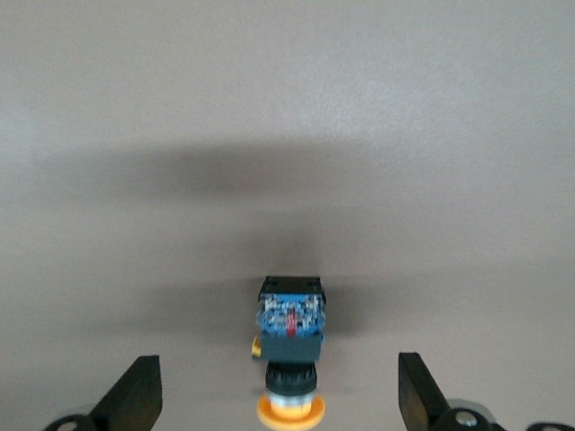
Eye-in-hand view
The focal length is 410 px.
1. Work out how far the spot at (253, 285) is from the camera's viewpoint.
roughly 23.4 cm
2. Compute the depth of the spot at (328, 239) in camera coordinates.
roughly 22.5 cm
3. Camera-to-spot at (250, 263) range?
roughly 23.1 cm
4. Quick one: depth of the spot at (358, 175)?
roughly 21.7 cm
